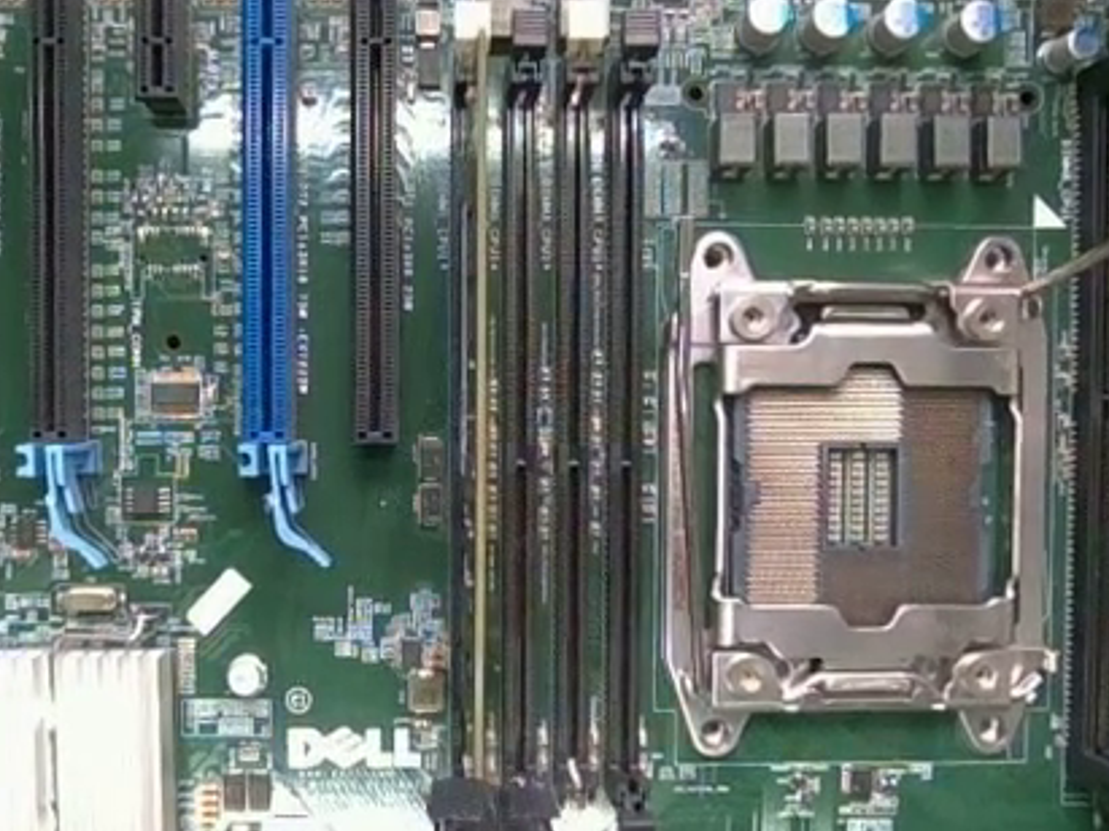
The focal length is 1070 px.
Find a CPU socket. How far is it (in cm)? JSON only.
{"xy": [854, 481], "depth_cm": 21.0}
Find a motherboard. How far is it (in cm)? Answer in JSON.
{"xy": [476, 335], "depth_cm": 20.9}
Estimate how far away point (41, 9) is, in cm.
20.1
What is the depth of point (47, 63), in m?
0.204
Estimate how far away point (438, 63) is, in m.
0.208
